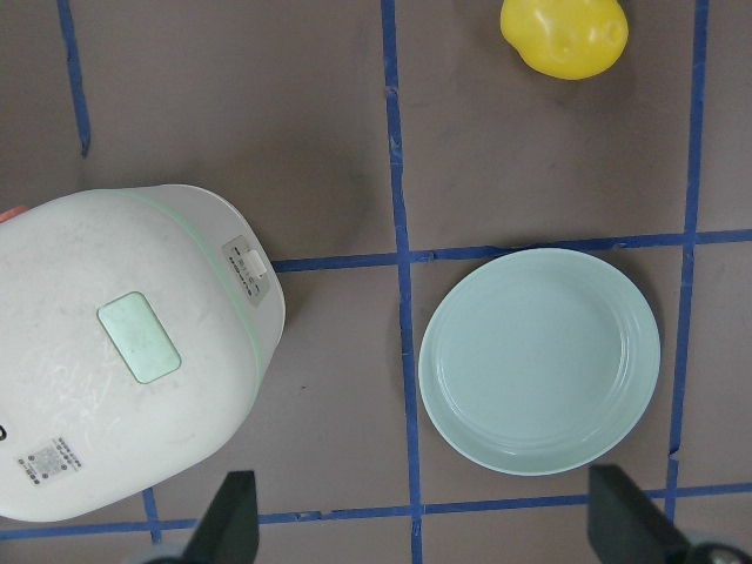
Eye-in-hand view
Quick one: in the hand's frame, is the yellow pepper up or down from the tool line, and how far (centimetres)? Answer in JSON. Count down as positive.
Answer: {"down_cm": -20.8}
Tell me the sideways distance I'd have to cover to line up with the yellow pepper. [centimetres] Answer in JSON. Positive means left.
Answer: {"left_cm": -11.7}
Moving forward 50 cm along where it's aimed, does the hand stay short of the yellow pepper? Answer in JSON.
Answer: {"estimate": false}
